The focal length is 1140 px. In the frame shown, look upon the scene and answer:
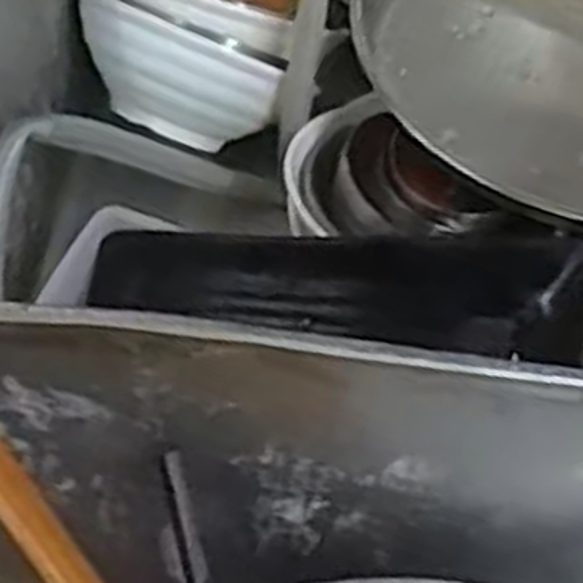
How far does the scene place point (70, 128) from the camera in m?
0.643

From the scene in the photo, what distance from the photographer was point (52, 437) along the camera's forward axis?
19.30 inches

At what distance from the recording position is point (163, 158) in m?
0.720

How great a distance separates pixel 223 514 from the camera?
0.540 m

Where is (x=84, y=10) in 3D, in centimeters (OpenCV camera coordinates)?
(-13.1, -17.8, 71.6)

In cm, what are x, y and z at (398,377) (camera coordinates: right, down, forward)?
(3.8, 3.0, 41.2)

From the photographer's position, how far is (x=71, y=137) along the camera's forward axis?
2.108 feet

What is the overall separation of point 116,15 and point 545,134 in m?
0.280

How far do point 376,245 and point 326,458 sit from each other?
0.187 metres

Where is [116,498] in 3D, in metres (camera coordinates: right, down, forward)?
(-0.080, 0.094, 0.539)

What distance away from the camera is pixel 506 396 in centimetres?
41.4

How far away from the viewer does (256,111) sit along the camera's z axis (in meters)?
0.733

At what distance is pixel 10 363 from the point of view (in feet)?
1.431

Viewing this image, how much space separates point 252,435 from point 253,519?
0.079 metres

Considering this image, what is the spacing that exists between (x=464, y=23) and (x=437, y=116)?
83 millimetres

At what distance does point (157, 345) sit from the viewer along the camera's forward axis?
0.419 m

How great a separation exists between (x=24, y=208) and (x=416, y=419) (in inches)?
14.25
